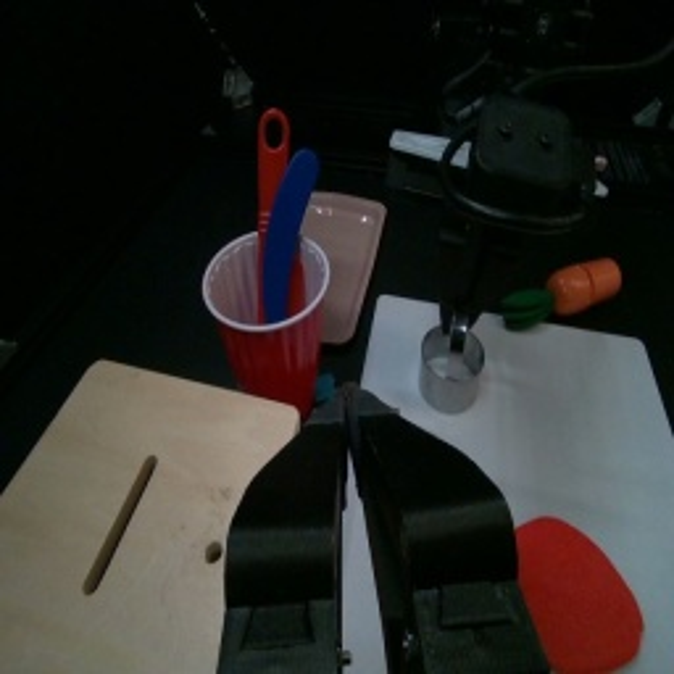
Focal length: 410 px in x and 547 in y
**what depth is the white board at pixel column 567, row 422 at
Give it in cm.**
35.0 centimeters

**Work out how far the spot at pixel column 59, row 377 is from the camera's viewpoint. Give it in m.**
0.409 meters

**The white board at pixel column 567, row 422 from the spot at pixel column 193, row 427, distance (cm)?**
30.2 centimeters

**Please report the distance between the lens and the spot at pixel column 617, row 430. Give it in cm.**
34.2 centimeters

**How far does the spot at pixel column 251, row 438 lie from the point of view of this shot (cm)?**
23.8 centimeters

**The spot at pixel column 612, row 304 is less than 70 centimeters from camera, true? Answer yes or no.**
Yes

